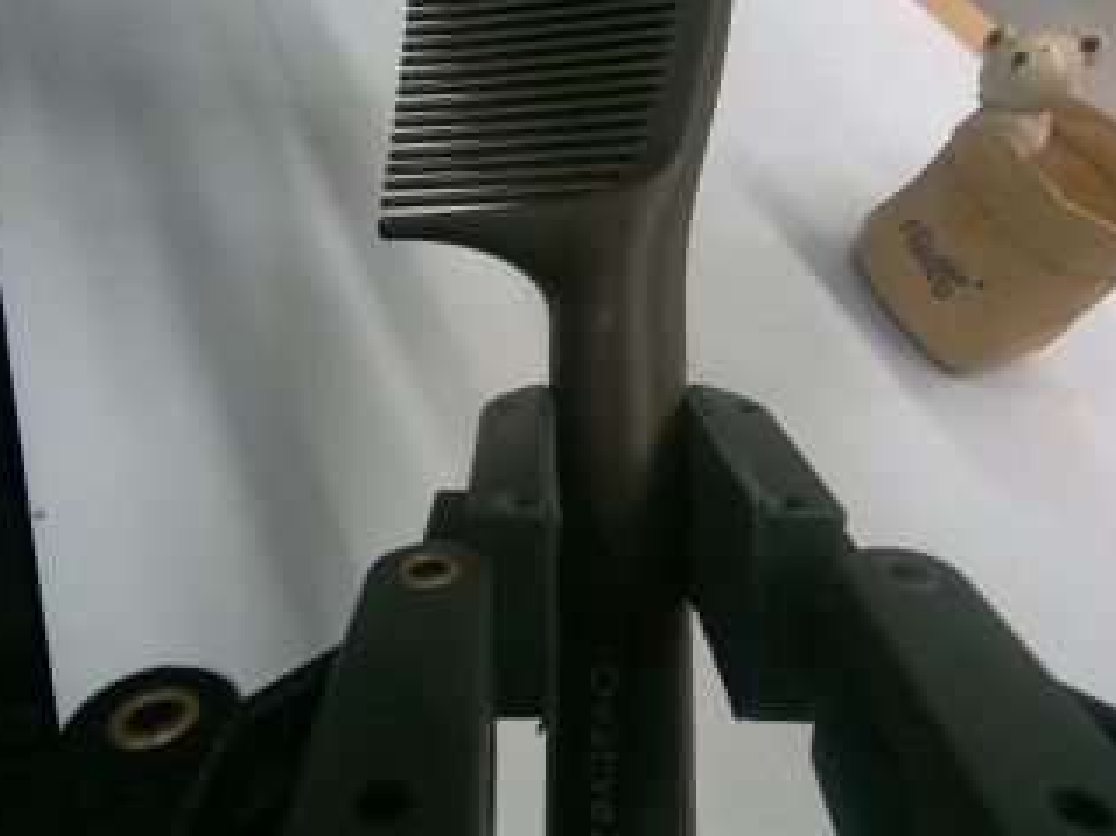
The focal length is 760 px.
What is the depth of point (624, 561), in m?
0.086
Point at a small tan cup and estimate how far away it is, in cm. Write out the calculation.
Pixel: (1009, 236)
Opposite edges: (946, 149), (1089, 307)
Apparent size = sqrt((1089 - 946)^2 + (307 - 149)^2) = 213 px
Actual size ≈ 7.3 cm
Depth = focal length * actual size / apparent size = 760 * 7.3 / 213 = 26.0 cm
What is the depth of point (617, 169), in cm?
8.9
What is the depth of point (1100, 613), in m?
0.247
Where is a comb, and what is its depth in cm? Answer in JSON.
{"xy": [558, 89], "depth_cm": 9.3}
